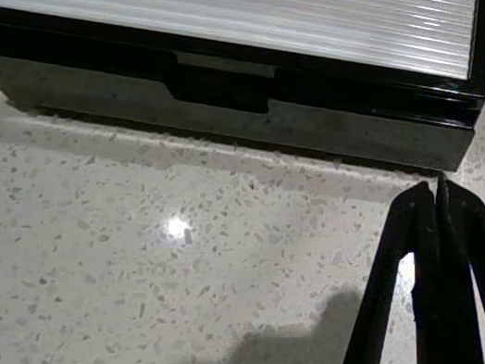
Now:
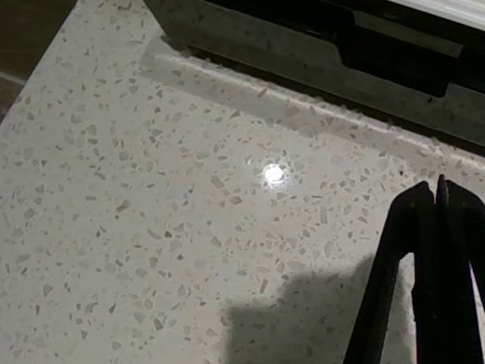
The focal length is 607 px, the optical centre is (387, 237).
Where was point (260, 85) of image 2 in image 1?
[109, 131]
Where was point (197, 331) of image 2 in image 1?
[85, 363]
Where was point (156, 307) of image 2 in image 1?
[42, 349]
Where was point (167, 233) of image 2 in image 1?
[41, 280]
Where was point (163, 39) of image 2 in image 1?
[8, 103]
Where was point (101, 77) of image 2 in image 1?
out of view
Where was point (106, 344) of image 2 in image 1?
out of view
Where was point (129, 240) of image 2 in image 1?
[4, 294]
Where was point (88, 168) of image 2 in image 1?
out of view
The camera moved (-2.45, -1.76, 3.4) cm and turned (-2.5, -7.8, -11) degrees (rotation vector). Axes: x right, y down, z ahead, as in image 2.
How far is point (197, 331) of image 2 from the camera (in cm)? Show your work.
In image 1: (85, 363)
Lens distortion: small
Corrected for the turn = (85, 363) rotated by (2.5, 7.8, 11) degrees = (169, 281)
Parallax in y = 281 − 331 = -50 px
Pixels from centre = 281 − 237 = 44 px
Depth = (focal length × move down − pixels from centre × move ahead) ÷ parallax = (607 × (-1.76) − 44 × 3.4) ÷ (-50) = (-1068.32 − 149.6) ÷ (-50) = -1217.92 ÷ (-50) = 24.4 cm
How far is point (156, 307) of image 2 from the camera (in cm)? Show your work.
In image 1: (42, 349)
Lens distortion: small
Corrected for the turn = (42, 349) rotated by (2.5, 7.8, 11) degrees = (134, 260)
Parallax in y = 260 − 307 = -47 px
Pixels from centre = 260 − 237 = 23 px
Depth = (focal length × move down − pixels from centre × move ahead) ÷ parallax = (607 × (-1.76) − 23 × 3.4) ÷ (-47) = (-1068.32 − 78.2) ÷ (-47) = -1146.52 ÷ (-47) = 24.4 cm
